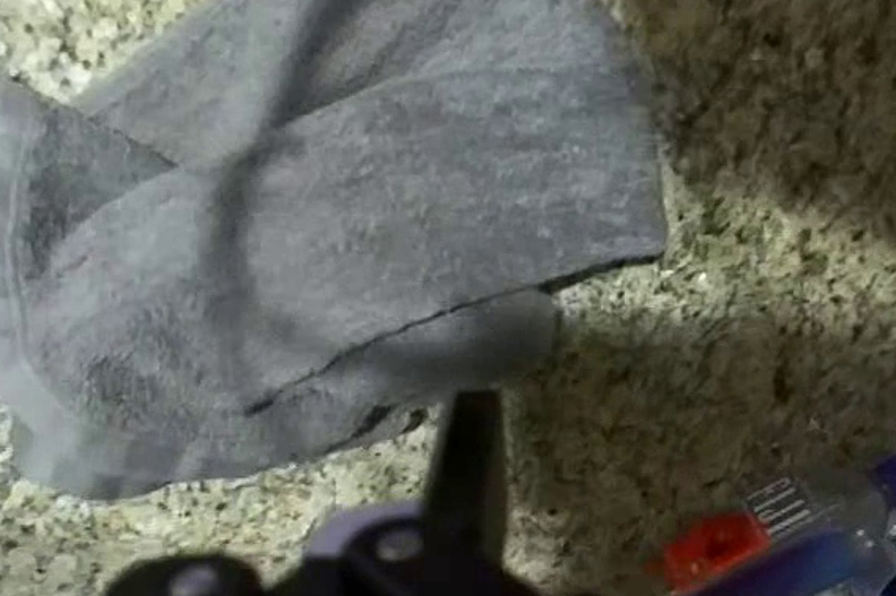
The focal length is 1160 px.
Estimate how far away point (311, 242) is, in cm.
44.5
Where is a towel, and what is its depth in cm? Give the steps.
Location: (428, 166)
Endpoints: (178, 21), (421, 408)
Span in the image = sqrt((421 - 178)**2 + (408 - 21)**2) = 457 px
True span ~ 20.7 cm
Depth = focal length * true span / span in the image = 1160 * 20.7 / 457 = 52.5 cm
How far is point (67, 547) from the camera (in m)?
0.625
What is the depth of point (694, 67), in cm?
58.2
